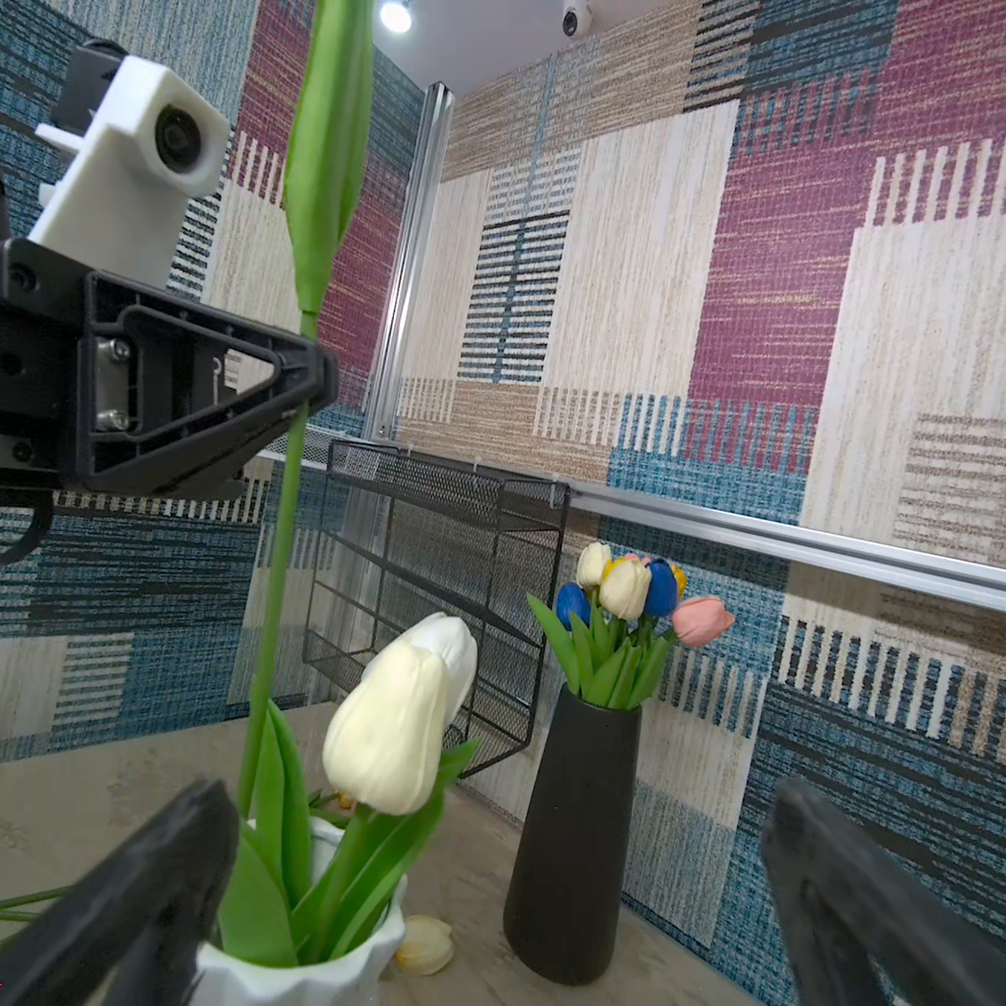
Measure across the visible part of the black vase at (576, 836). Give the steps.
Real size ≈ 8.9 cm
Opposite edges: (522, 829), (626, 844)
Size in the image = √((626 - 522)² + (844 - 829)²) = 105 px
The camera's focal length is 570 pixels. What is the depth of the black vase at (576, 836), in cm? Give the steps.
Distance = focal length × real size / size in the image = 570 × 8.9 / 105 = 48.3 cm
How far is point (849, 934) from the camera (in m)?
0.075
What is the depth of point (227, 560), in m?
0.801
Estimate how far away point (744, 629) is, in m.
0.578
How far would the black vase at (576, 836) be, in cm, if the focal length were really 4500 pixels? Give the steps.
Distance = focal length × real size / size in the image = 4500 × 8.9 / 105 = 381.4 cm
